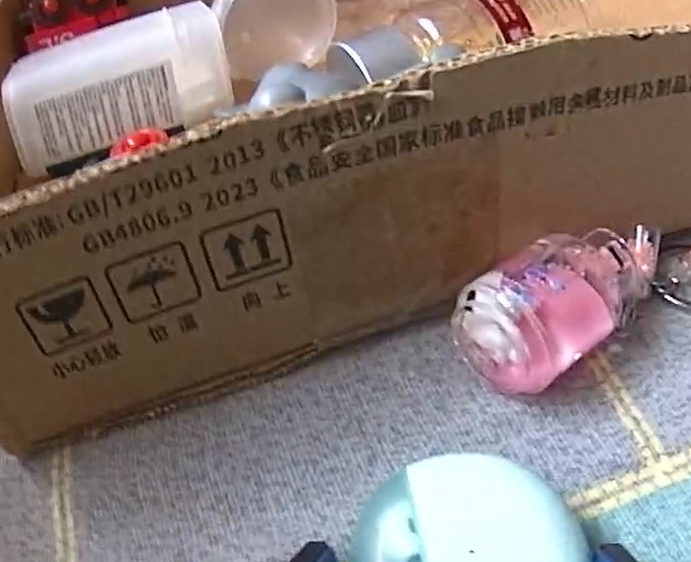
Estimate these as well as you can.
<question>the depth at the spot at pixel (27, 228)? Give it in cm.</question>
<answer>roughly 15.5 cm</answer>
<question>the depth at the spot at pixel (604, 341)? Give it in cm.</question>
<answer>roughly 20.4 cm</answer>
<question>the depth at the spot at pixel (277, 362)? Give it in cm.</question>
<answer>roughly 20.6 cm</answer>
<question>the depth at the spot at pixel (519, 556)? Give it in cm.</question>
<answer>roughly 12.8 cm</answer>
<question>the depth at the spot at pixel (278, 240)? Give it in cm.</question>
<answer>roughly 18.1 cm</answer>
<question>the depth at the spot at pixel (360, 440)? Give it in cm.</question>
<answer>roughly 19.0 cm</answer>
